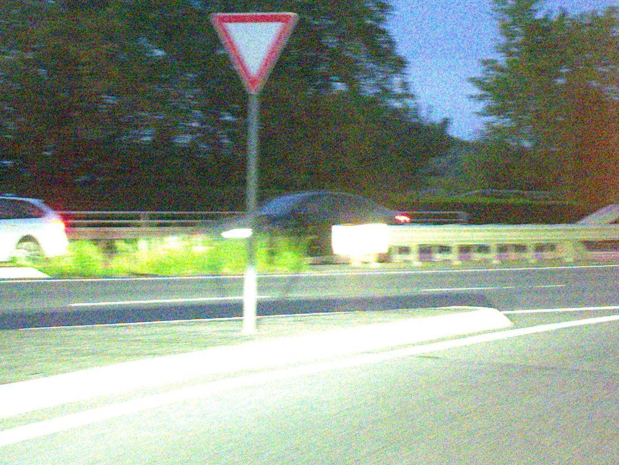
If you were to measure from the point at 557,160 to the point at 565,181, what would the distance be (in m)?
2.14

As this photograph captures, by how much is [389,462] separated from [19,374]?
3.75m

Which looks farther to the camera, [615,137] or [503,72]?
[503,72]

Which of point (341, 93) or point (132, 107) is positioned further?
point (341, 93)

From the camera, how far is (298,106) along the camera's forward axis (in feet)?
183

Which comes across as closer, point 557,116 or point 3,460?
point 3,460

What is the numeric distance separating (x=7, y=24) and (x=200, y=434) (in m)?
41.2

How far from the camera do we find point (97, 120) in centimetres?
5181

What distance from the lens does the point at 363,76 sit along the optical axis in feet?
188

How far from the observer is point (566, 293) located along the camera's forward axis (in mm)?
25708

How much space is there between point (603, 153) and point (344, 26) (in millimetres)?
13105

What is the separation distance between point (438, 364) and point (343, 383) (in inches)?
76.4

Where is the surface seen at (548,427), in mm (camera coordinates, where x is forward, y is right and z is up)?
(11759, 1625, -1317)

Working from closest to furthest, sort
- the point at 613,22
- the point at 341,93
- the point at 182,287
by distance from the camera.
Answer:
the point at 182,287 → the point at 341,93 → the point at 613,22

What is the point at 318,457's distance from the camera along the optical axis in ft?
33.3

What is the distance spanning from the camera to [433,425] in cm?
1164

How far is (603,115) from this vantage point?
222ft

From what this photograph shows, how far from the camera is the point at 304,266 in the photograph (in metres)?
29.3

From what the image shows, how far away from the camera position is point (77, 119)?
59861mm

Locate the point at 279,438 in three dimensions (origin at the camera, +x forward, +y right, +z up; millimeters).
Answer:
(10858, -188, -1284)

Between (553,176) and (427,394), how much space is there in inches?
2614

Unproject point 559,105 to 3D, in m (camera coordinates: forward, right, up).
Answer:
(74.24, 10.76, 5.44)

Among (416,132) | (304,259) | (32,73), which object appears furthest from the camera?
(416,132)
